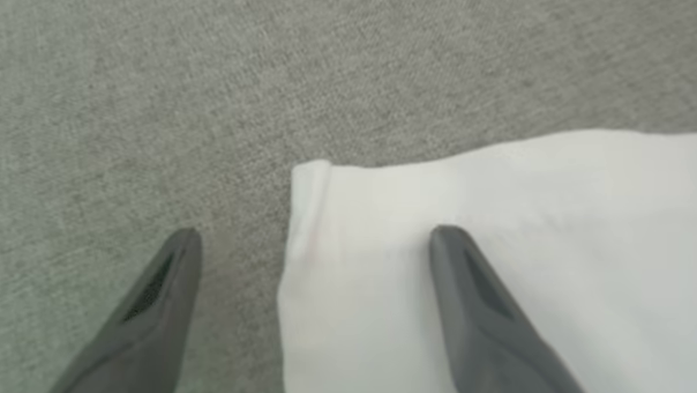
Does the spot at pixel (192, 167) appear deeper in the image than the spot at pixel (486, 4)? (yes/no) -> No.
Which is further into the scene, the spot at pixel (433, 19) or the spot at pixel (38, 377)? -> The spot at pixel (433, 19).
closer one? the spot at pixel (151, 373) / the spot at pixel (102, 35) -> The spot at pixel (151, 373).
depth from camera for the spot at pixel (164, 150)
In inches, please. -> Approximately 5.1 in.
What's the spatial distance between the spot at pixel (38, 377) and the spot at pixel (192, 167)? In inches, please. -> Approximately 2.1 in.
